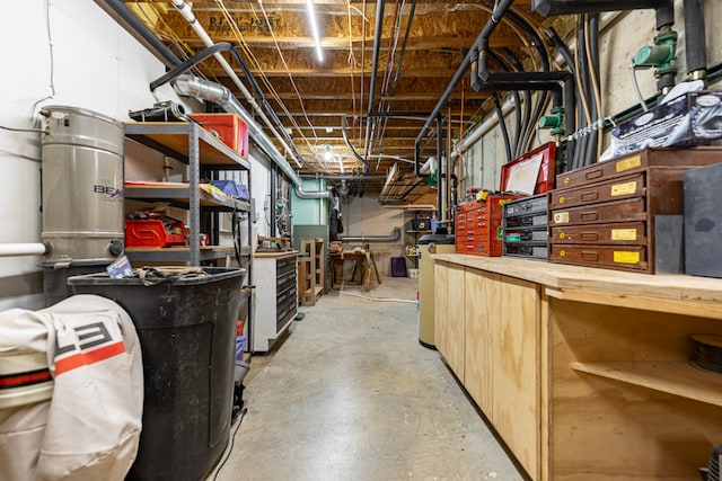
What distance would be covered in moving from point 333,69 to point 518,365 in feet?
8.69

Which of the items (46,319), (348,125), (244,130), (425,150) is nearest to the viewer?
(46,319)

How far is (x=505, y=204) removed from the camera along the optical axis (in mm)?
1689

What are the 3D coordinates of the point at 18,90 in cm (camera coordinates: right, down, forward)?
(-146, -64, 115)

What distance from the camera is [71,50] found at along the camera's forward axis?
137 centimetres

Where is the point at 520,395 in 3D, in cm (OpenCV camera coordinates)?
(64, 63, 108)

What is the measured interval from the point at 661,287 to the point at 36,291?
2.28 meters

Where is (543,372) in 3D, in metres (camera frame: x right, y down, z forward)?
(0.66, 0.48, 0.97)

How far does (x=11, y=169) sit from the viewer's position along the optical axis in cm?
113

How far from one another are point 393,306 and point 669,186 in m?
3.68

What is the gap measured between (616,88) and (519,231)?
0.87 m

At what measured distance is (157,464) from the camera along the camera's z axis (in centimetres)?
97

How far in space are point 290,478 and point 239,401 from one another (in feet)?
1.98

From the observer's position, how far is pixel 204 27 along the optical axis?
2072 millimetres

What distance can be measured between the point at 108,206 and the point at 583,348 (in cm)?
205

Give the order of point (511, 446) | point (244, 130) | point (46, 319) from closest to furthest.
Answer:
point (46, 319) → point (511, 446) → point (244, 130)

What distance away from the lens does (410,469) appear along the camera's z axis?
46.9 inches

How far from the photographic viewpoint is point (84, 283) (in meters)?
0.96

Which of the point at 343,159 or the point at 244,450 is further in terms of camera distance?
the point at 343,159

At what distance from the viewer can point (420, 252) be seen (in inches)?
106

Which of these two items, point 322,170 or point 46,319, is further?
point 322,170

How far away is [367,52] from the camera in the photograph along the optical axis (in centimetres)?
238

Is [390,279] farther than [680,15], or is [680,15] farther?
[390,279]
